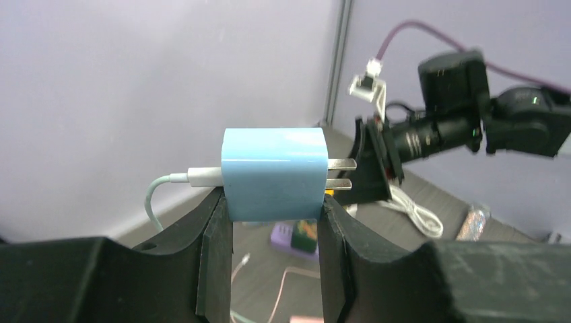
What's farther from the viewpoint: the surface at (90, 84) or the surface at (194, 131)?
surface at (194, 131)
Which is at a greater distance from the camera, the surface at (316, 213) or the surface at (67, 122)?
surface at (67, 122)
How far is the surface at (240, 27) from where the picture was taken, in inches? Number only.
26.7
